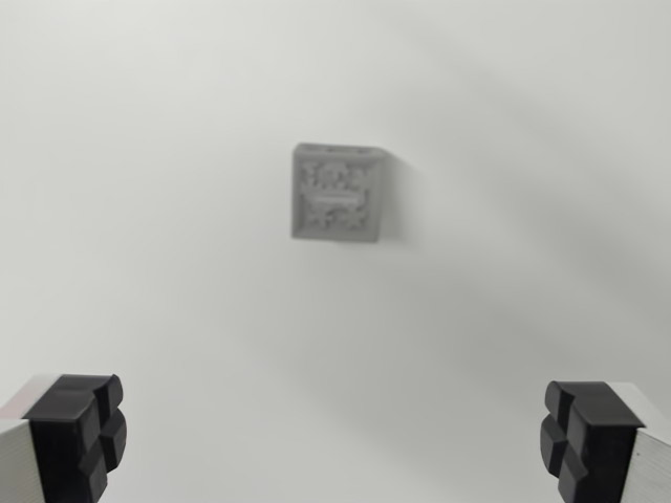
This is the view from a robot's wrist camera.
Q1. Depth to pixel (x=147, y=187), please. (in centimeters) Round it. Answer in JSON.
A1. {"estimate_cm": 36}

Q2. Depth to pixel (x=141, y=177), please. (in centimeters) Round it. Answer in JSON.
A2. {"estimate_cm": 36}

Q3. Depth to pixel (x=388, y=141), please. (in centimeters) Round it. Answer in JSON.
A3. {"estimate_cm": 35}

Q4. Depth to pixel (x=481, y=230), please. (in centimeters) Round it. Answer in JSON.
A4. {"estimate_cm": 37}

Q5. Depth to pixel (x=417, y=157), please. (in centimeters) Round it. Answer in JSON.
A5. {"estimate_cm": 36}

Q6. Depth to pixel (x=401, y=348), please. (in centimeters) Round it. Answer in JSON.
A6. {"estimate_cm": 40}

